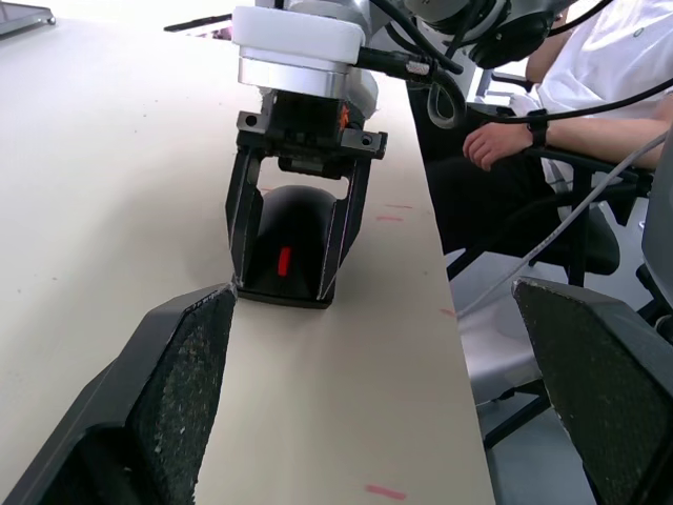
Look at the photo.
What's the range from the camera to the black oval mouse near (x=293, y=245)?

23.6 cm.

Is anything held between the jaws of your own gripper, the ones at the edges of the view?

No, nothing

If I'm looking through this camera, how far away is the surface at (x=155, y=403)?

6.1 cm.

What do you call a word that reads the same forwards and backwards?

A palindrome

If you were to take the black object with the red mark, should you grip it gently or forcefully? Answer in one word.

Gently

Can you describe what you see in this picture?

Another robot arm's gripper is around a black rounded object with a red mark on a pale tabletop, while a person in a white shirt sits in a chair beside the table.

